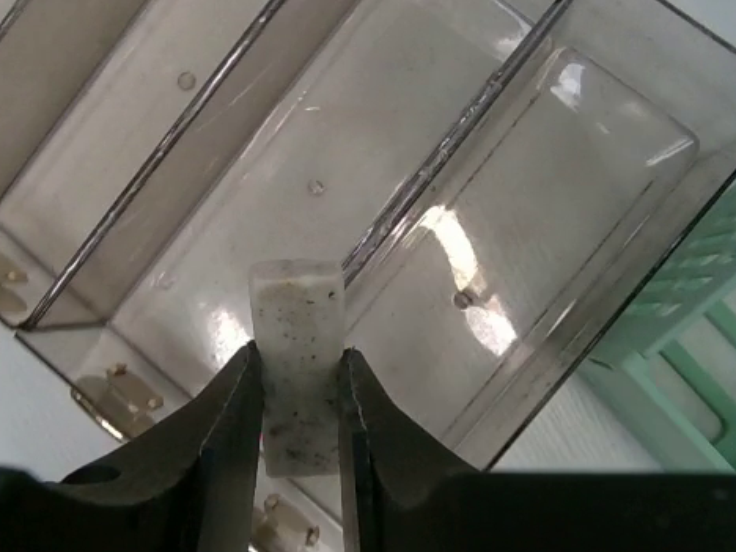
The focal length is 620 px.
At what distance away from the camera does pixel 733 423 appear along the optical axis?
0.252 m

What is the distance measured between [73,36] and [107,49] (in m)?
0.025

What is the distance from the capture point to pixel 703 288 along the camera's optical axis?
18.3 centimetres

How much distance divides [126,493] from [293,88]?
0.237 m

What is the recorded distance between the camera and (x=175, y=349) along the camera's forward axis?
27.5 centimetres

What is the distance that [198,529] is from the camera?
7.8 cm

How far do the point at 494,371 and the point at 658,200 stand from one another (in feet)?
0.320

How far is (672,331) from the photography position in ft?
0.570

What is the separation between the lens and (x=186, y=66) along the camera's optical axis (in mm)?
279

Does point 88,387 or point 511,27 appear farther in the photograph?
point 511,27

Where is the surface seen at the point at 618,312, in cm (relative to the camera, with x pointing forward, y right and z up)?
(20.3, 8.1, -1.2)

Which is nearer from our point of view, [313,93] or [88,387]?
[88,387]

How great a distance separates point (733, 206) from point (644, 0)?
8.4cm

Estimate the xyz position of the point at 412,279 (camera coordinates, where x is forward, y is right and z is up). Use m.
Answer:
(0.266, 0.019, -0.001)

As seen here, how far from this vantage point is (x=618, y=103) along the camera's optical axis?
263mm

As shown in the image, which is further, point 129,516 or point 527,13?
point 527,13

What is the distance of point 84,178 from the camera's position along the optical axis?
28.1 cm
